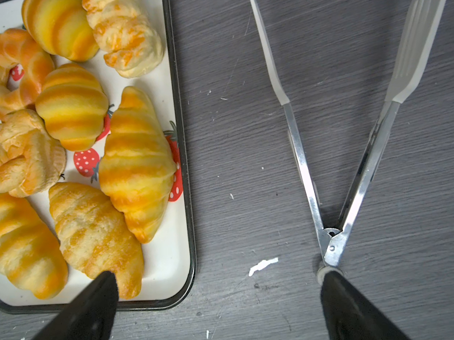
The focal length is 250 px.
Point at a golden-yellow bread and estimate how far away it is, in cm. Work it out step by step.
Location: (101, 247)
Edge pixels: (61, 182), (130, 298)
Apparent size = √((130 - 61)² + (298 - 182)²) = 135 px
Physical size ≈ 13.6 cm
Depth = focal length × physical size / apparent size = 250 × 13.6 / 135 = 25.2 cm
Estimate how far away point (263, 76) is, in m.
0.262
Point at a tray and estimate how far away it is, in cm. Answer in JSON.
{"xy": [169, 252], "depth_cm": 26.6}
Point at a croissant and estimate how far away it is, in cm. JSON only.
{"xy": [25, 252], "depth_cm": 26.6}
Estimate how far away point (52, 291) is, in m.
0.267
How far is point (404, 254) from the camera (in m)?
0.230
